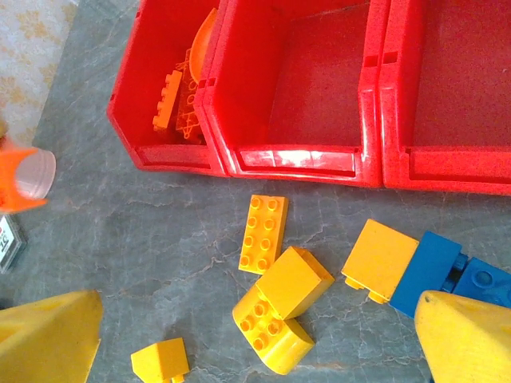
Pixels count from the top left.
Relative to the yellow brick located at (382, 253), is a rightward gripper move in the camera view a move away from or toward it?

toward

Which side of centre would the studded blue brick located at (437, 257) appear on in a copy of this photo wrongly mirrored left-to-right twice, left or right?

right

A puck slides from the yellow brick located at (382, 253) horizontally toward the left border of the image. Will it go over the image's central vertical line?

yes

